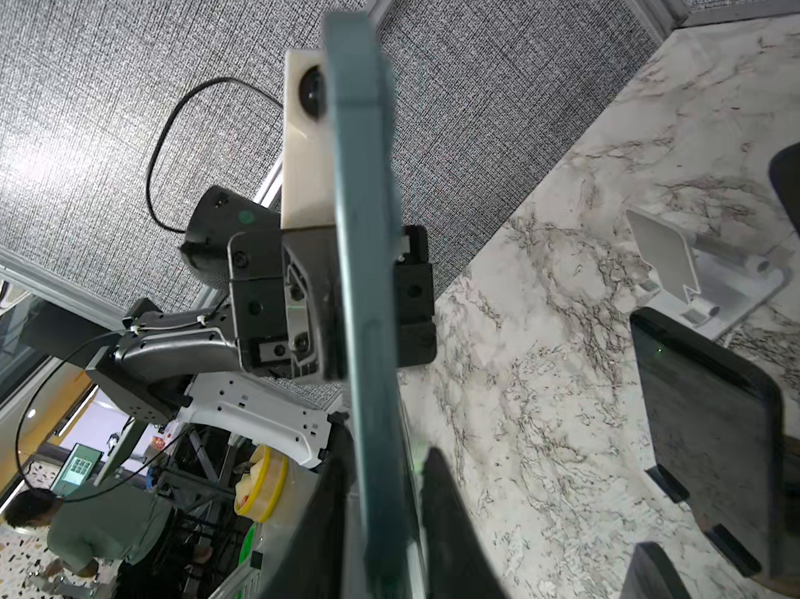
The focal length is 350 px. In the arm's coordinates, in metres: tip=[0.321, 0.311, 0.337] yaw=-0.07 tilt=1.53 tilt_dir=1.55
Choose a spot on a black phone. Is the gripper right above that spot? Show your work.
Black phone: pixel (712, 400)
Going straight down, the gripper lands: below the picture
Gap right in the picture ≈ 0.071 m
Gap up in the picture ≈ 0.061 m
Picture right, in the arm's axes = (cos(yaw), sin(yaw)) = (cos(-0.07), sin(-0.07)) = (0.998, -0.070)
Picture up, in the arm's axes = (-sin(yaw), cos(yaw)) = (0.070, 0.998)
Move = gap right · picture right + gap up · picture up = 0.071 · (0.998, -0.070) + 0.061 · (0.070, 0.998) = (0.075, 0.056) m
Goal = tip + move = (0.321, 0.311) + (0.075, 0.056) = (0.396, 0.367) m
Distance to move = √(0.075² + 0.056²) = 0.094 m
Lined up (within 0.02 m)? 0.094 ≥ 0.02, so no
